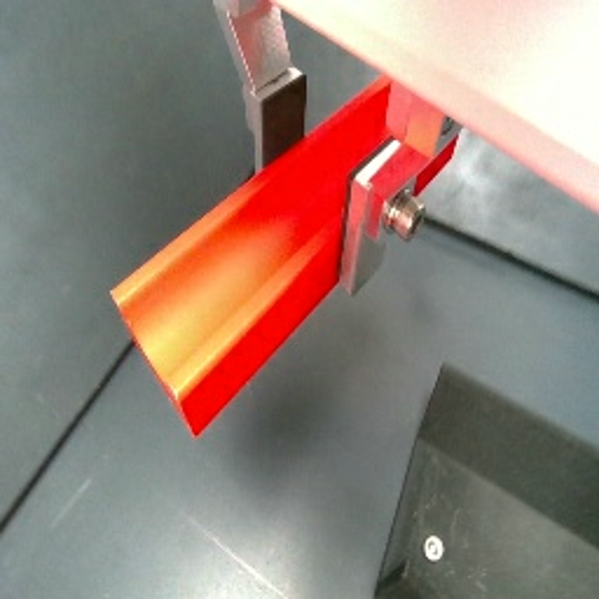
Give the depth of the spot at (x=33, y=436) relative to the camera. In cm, please.

approximately 23.3 cm

Which has the lower depth value, the spot at (x=171, y=487) or the spot at (x=265, y=108)?

the spot at (x=265, y=108)

Is it the spot at (x=574, y=319) or the spot at (x=263, y=490) that's farther from the camera?

the spot at (x=574, y=319)

Tell me if the spot at (x=483, y=239) is beyond 20 cm from the camera. Write 1 for yes and 0 for no.

1

How far is the spot at (x=146, y=29) from where the picture was taken, in cm?

approximately 29.1 cm

